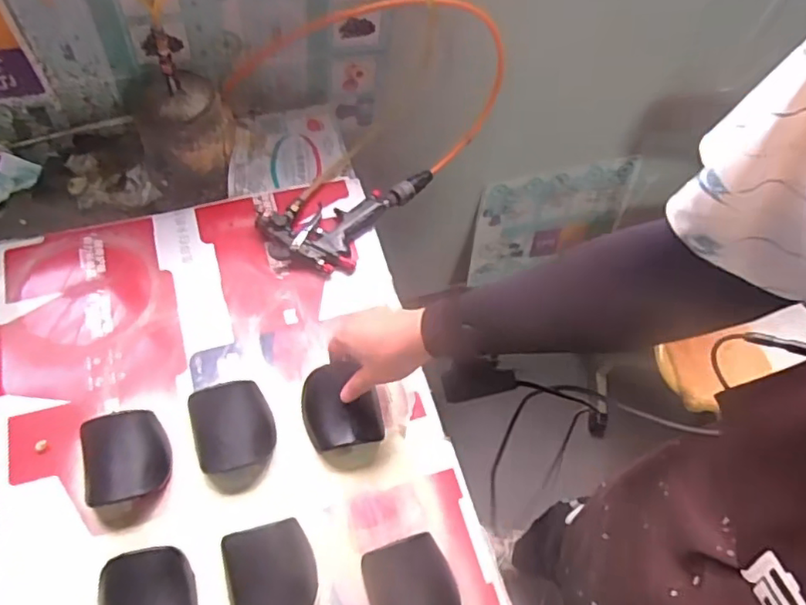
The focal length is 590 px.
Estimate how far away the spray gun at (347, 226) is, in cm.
80.0
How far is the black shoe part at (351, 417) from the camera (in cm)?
65.7
